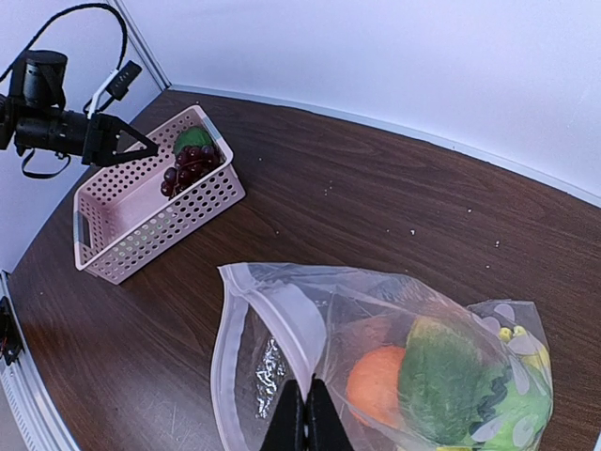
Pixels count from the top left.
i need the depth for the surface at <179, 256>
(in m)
Maybe 0.459 meters.
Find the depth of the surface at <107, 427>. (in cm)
I'd estimate 32.9 centimeters.
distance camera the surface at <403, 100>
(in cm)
Estimated at 46.3 centimeters.
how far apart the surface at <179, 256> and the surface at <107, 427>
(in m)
0.289 meters
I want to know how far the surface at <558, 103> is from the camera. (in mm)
301 millimeters or so.
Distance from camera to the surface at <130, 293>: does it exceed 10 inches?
yep
